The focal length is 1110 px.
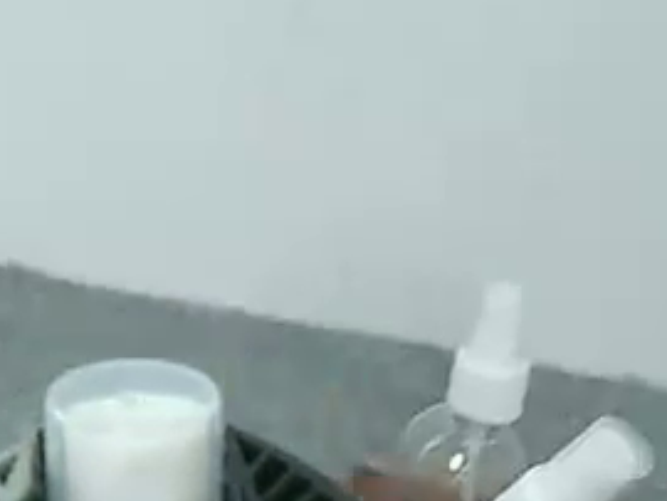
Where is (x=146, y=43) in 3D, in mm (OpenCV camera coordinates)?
(-83, -92, 492)

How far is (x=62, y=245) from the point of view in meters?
0.54

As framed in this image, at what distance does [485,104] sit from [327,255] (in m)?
0.10

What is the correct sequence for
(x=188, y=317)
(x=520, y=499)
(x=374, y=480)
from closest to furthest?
(x=520, y=499) < (x=374, y=480) < (x=188, y=317)

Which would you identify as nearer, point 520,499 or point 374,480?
point 520,499

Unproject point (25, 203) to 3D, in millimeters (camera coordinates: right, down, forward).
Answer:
(-150, -23, 531)

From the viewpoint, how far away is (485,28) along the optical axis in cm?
49.3

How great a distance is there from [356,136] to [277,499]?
16.12 inches

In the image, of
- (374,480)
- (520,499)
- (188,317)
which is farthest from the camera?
(188,317)

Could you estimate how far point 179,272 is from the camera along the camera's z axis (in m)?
0.55

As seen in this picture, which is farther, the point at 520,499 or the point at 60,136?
the point at 60,136

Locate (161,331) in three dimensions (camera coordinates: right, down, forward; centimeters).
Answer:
(-8.3, 4.0, 53.7)

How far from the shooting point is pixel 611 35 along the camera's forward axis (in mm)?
496

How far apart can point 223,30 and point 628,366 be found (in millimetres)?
268

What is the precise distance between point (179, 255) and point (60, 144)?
0.08 meters

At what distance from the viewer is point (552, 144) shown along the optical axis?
20.52 inches

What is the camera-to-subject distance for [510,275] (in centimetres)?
55.7

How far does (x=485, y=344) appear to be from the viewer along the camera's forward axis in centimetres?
34.7

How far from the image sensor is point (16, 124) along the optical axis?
51.1cm

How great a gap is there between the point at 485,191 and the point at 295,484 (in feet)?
1.40

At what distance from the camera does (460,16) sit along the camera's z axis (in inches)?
19.28

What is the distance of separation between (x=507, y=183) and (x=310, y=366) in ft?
0.42

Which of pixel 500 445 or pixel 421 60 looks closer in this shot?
pixel 500 445
